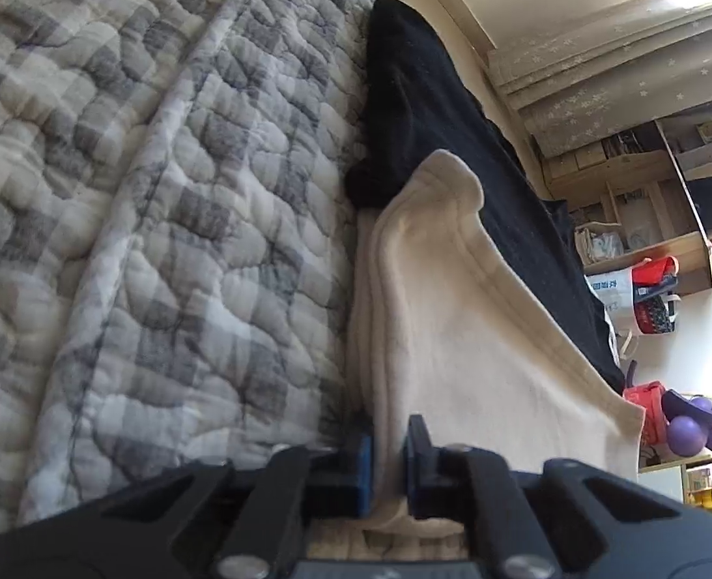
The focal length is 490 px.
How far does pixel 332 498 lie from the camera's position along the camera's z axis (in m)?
0.090

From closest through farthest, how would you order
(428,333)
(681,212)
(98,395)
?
(98,395) < (428,333) < (681,212)

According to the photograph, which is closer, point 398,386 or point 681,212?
point 398,386

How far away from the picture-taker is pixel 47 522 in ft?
0.199

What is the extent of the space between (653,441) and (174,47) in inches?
78.42

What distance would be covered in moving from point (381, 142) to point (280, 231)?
0.221 ft

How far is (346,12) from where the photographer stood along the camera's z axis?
23.5cm

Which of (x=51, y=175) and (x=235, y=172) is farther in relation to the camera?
(x=235, y=172)

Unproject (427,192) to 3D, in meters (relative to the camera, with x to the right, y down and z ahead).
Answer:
(0.028, -0.039, 0.189)

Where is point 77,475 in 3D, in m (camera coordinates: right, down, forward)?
(-0.060, 0.038, 0.085)

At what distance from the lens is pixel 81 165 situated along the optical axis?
0.112 m

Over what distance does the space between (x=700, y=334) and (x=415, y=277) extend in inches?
85.47

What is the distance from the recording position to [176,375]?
11.2 cm

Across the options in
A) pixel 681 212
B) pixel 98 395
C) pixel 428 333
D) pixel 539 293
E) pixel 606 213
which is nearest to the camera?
pixel 98 395

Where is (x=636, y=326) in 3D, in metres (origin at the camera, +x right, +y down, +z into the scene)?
(1.182, 0.146, 1.813)

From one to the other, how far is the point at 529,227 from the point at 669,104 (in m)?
2.380

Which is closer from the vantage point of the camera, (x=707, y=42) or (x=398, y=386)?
(x=398, y=386)

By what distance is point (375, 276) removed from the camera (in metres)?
0.166

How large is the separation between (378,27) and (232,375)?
7.99 inches

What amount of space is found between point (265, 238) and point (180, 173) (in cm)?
3.3

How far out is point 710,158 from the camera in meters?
2.188

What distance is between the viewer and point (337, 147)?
0.195 m

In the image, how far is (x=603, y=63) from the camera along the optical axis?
6.102ft
